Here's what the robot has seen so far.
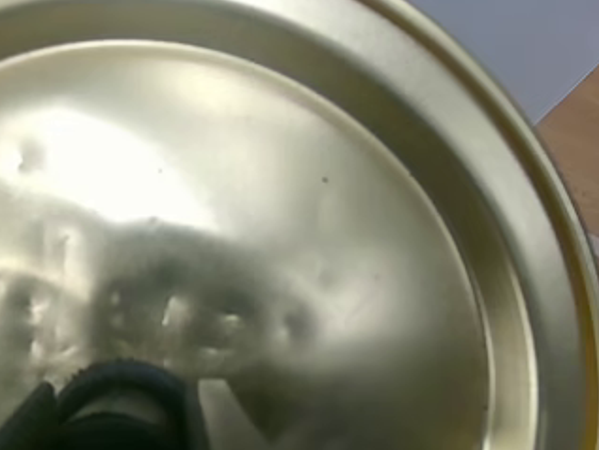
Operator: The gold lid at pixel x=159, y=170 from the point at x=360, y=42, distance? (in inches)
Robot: ~1.9 inches
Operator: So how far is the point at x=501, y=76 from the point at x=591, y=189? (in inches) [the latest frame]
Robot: ~4.2 inches
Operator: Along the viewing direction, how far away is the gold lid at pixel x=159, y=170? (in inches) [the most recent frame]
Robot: ~6.0 inches
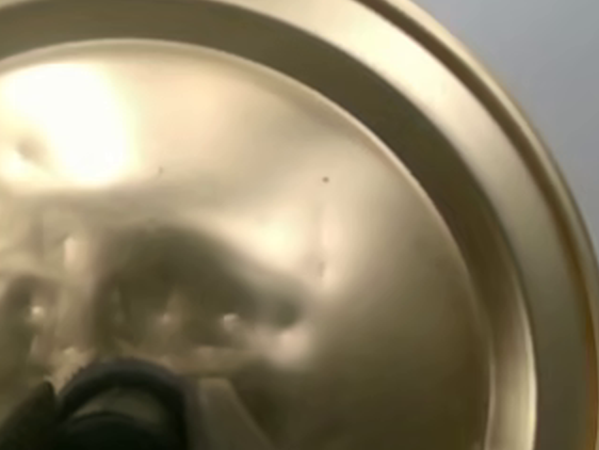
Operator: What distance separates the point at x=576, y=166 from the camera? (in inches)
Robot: ~16.7 inches
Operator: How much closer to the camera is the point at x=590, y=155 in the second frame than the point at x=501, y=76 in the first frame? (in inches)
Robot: 5.7 inches
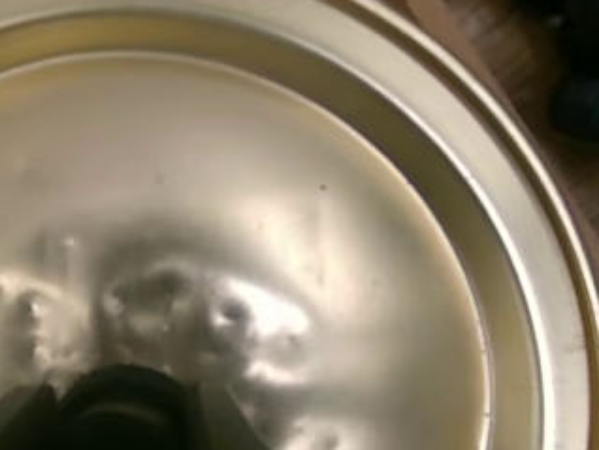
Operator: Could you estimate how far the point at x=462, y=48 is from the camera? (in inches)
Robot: ~7.6 inches
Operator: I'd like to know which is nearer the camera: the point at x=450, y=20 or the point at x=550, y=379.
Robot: the point at x=550, y=379
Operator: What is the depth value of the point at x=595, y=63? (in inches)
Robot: ~7.5 inches
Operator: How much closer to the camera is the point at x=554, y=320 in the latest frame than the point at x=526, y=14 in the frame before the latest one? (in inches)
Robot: 9.6 inches
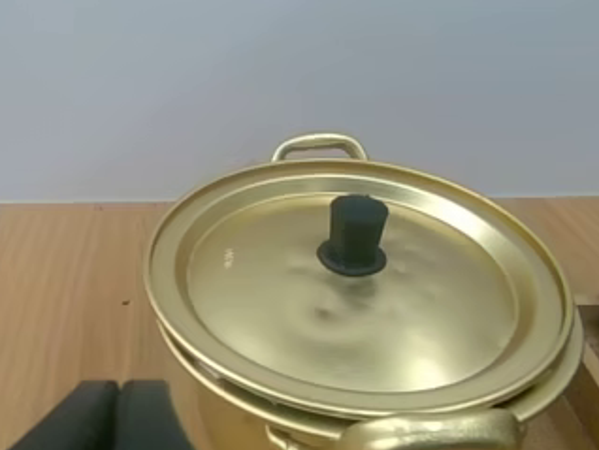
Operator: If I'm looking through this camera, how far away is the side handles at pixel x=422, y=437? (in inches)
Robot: ~8.1 inches
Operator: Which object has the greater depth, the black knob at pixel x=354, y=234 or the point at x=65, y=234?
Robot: the point at x=65, y=234
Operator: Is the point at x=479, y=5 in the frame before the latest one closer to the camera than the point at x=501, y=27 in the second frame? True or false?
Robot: true
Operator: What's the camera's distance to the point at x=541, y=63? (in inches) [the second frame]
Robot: ~15.7 inches
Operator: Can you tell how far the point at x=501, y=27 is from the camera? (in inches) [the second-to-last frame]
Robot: ~8.4 inches
